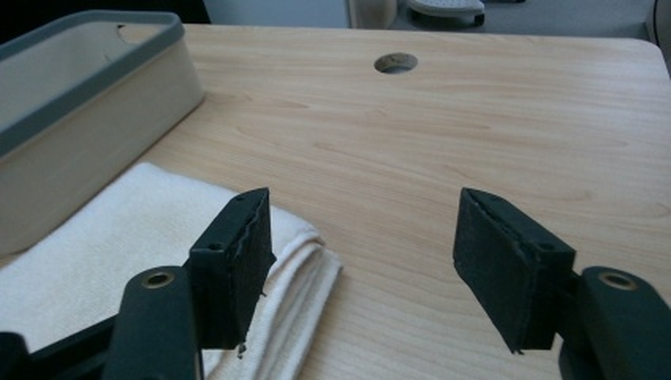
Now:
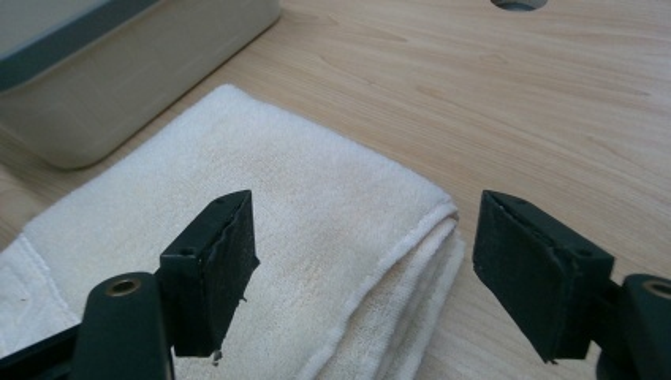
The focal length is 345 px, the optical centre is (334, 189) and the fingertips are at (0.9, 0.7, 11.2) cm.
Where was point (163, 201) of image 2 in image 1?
[81, 264]
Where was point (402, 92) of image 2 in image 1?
[302, 149]
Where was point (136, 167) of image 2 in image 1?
[59, 239]
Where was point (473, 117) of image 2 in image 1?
[359, 162]
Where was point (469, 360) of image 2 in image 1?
[350, 359]
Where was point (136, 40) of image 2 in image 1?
[67, 135]
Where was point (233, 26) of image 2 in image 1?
[159, 112]
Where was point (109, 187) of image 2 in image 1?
[34, 259]
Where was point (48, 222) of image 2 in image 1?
out of view
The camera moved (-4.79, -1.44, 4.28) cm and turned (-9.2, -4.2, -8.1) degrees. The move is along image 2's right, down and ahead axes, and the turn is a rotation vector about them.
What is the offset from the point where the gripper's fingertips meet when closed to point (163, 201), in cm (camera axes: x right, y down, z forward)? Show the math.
In image 1: (81, 264)
Lens distortion: small
Without the rotation = (81, 264) rotated by (9.2, 4.2, 8.1) degrees = (117, 173)
Shift in x = 117 - 163 = -46 px
Pixels from centre = 117 - 334 = -217 px
Depth = (focal length × move right - pixels from centre × move ahead) / shift = (345 × (-4.79) - (-217) × 4.28) / (-46) = (-1652.55 - (-928.76)) / (-46) = -723.79 / (-46) = 15.7 cm
Right of the camera = (x - centre x) × depth / focal length = (163 - 334) × 15.7 / 345 = -7.8 cm
Down from the camera = (y - centre y) × depth / focal length = (201 - 189) × 15.7 / 345 = 0.5 cm
From the fingertips = (right, down, depth) - fingertips = (-7.8, 0.5, 15.7) - (0.9, 0.7, 11.2) = (-8.7, -0.2, 4.5) cm
Between the fingers? no
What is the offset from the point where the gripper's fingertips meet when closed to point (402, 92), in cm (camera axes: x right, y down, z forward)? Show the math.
In image 1: (302, 149)
Lens distortion: small
Without the rotation = (302, 149) rotated by (9.2, 4.2, 8.1) degrees = (337, 89)
Shift in x = 337 - 402 = -65 px
Pixels from centre = 337 - 334 = 3 px
Depth = (focal length × move right - pixels from centre × move ahead) / shift = (345 × (-4.79) - 3 × 4.28) / (-65) = (-1652.55 - 12.84) / (-65) = -1665.39 / (-65) = 25.6 cm
Right of the camera = (x - centre x) × depth / focal length = (402 - 334) × 25.6 / 345 = 5.0 cm
Down from the camera = (y - centre y) × depth / focal length = (92 - 189) × 25.6 / 345 = -7.2 cm
From the fingertips = (right, down, depth) - fingertips = (5.0, -7.2, 25.6) - (0.9, 0.7, 11.2) = (4.1, -7.9, 14.4) cm
Between the fingers? no
